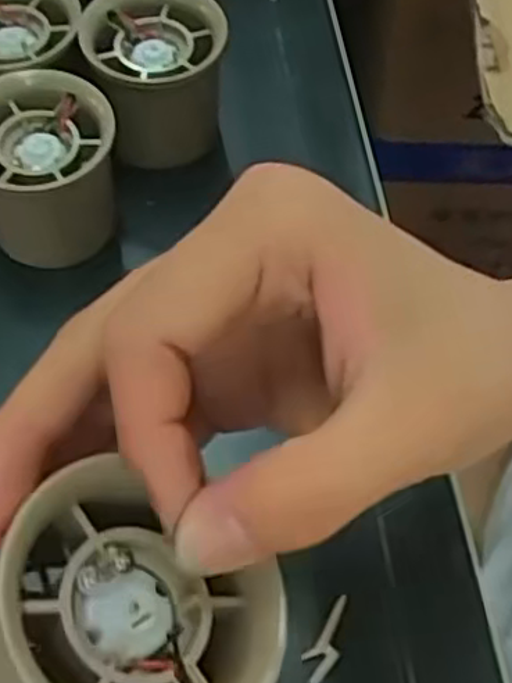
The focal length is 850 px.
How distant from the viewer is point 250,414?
0.206 meters

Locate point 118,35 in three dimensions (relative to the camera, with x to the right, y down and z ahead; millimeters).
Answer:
(-54, -121, 337)

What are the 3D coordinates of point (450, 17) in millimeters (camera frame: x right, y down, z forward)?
(97, -162, 432)

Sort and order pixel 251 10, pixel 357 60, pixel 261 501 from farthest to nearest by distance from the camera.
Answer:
pixel 357 60, pixel 251 10, pixel 261 501

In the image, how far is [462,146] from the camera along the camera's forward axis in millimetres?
514

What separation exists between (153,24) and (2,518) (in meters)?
0.242

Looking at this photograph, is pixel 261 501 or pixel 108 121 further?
pixel 108 121

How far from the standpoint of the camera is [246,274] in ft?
0.539

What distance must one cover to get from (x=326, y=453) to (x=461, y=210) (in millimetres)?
446

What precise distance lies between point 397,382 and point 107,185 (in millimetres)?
182

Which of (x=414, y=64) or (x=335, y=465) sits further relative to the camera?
(x=414, y=64)

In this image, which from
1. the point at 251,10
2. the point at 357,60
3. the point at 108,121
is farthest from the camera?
the point at 357,60

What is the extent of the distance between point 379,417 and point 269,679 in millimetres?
54

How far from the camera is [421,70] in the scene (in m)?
0.461

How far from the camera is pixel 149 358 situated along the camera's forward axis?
0.518 ft

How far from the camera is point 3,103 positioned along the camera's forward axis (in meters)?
0.311

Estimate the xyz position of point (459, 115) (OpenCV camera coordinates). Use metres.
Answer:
(0.116, -0.128, 0.491)

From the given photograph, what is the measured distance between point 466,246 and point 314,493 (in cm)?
47.7

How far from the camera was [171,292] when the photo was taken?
0.522ft

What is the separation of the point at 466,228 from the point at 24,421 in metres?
0.468

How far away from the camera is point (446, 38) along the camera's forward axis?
0.444 meters

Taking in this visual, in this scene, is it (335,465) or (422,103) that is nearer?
(335,465)

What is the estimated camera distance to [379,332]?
0.166 m
